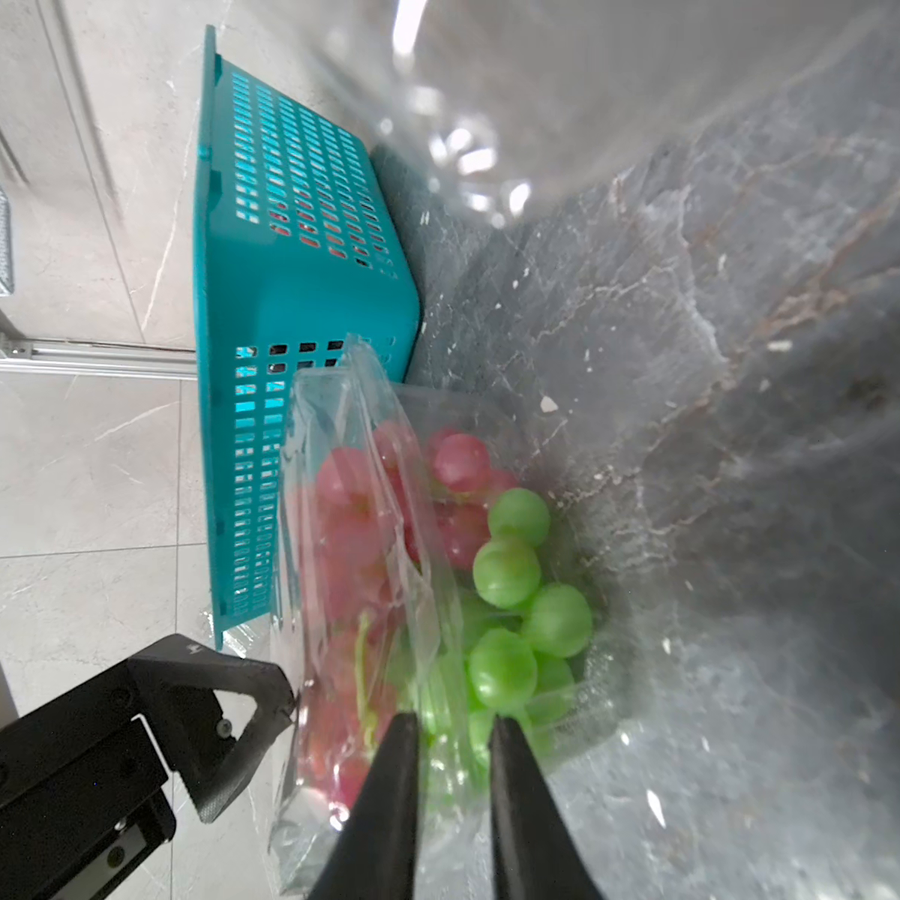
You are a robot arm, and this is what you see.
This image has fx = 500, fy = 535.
Along the approach vector, what's the offset from the TCP to the teal basket near (301, 267) in millimeters? Reply in plain English.

The approach-axis offset between the TCP and the teal basket near (301, 267) is 166 mm.

Give the two-axis move, ignoring depth, that centers the gripper on the teal basket near (301, 267). Give it in millimeters. Reply in plain English.

To aim the arm at the teal basket near (301, 267), jog it 72 mm left and 57 mm up.

